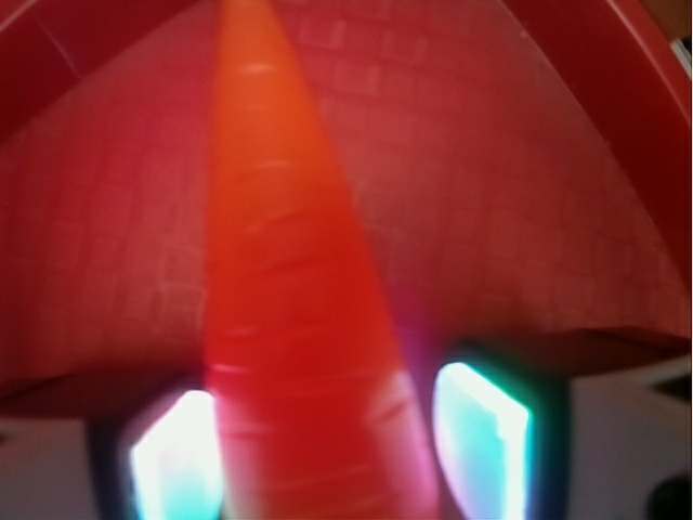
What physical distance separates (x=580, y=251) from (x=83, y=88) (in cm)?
11.1

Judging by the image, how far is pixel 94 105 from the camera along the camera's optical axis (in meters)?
0.067

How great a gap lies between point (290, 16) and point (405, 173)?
1.60 inches

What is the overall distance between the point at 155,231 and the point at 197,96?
27 millimetres

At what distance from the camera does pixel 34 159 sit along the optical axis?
6.6 centimetres

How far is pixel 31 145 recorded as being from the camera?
0.066 meters

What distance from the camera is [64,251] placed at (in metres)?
0.066

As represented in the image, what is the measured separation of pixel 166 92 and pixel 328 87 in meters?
0.032

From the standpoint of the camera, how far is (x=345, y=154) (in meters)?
0.072

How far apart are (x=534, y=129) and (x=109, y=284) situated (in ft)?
0.310

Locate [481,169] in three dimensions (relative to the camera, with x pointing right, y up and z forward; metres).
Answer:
(0.032, 0.020, 0.075)

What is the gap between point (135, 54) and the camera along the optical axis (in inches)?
2.70

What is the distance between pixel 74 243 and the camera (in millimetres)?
67

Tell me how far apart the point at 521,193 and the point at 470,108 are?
0.070 feet

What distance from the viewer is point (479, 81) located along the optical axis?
0.076 m

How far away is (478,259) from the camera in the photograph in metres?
0.074

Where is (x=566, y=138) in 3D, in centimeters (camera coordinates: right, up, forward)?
(5.4, 2.9, 7.7)

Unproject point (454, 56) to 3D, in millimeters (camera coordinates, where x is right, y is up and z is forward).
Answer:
(27, 45, 75)
